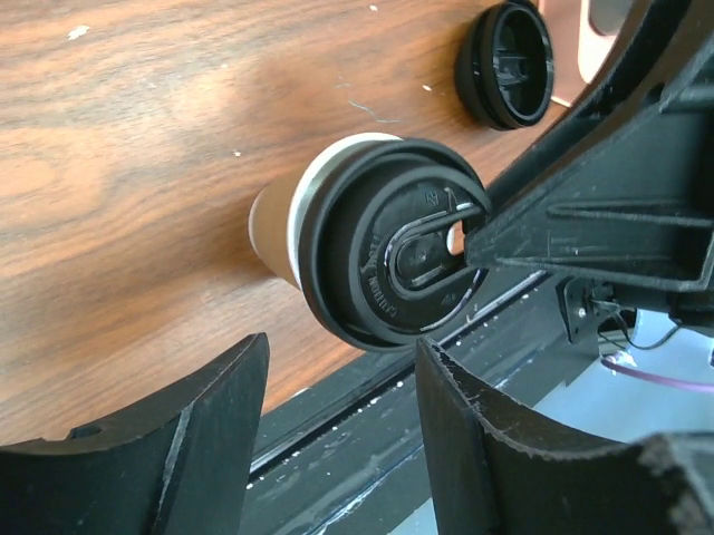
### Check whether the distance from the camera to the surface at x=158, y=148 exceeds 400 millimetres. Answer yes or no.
no

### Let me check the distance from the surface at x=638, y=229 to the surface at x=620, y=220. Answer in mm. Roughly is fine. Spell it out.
seven millimetres

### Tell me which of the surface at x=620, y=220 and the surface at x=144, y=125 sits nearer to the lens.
the surface at x=620, y=220

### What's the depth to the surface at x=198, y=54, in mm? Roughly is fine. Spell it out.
two hundred twenty-nine millimetres

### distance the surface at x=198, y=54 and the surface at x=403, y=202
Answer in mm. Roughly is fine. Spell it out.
one hundred fifty-three millimetres

